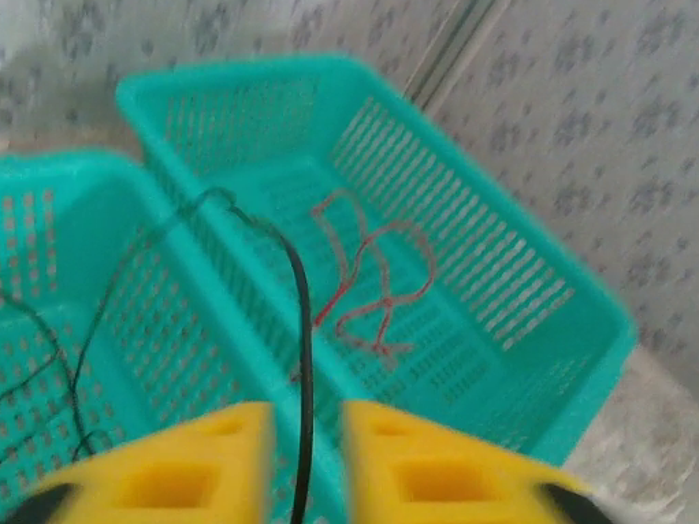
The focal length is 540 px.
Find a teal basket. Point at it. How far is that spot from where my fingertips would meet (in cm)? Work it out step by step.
Where the fingertips would meet: at (305, 431), depth ≈ 9.3 cm
Teal basket: at (517, 341), depth ≈ 45.3 cm
Ahead = object depth − fingertip depth = 45.3 − 9.3 = 36.0 cm
Right of the fingertips ≈ 18.5 cm
Down from the fingertips ≈ 6.0 cm
Distance = √(ahead² + right² + down²) = √(36.0² + 18.5² + 6.0²) = 40.9 cm
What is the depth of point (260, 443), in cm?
7.5
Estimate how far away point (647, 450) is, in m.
0.465
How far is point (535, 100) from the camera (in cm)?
66.1
